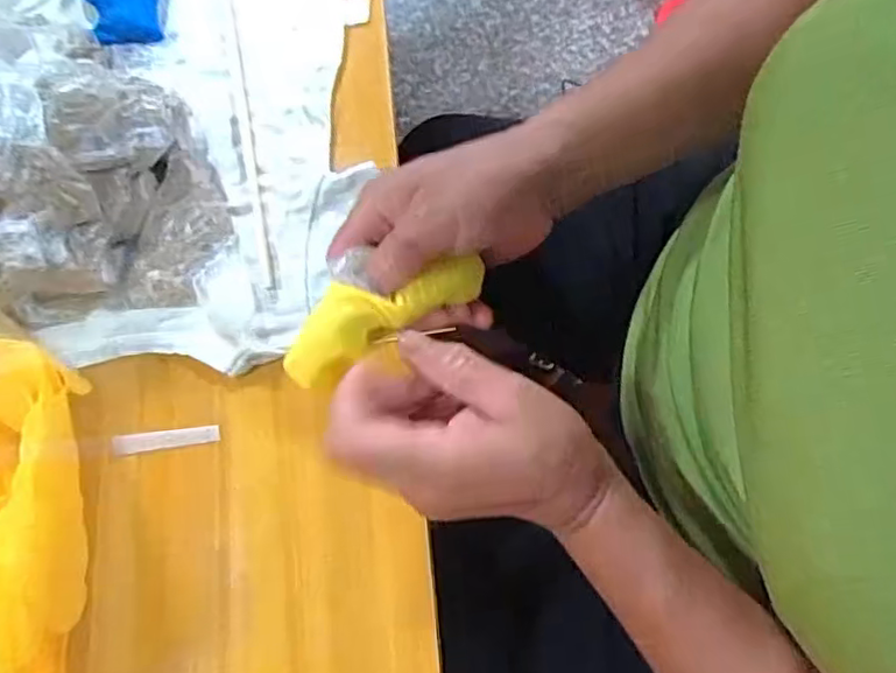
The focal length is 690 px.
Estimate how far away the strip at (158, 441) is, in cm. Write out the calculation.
Endpoints: (110, 447), (220, 434)
True size ≈ 6.3 cm
Size in the image = √((220 − 110)² + (447 − 434)²) = 111 px
Depth = focal length × true size ÷ size in the image = 690 × 6.3 ÷ 111 = 39.2 cm
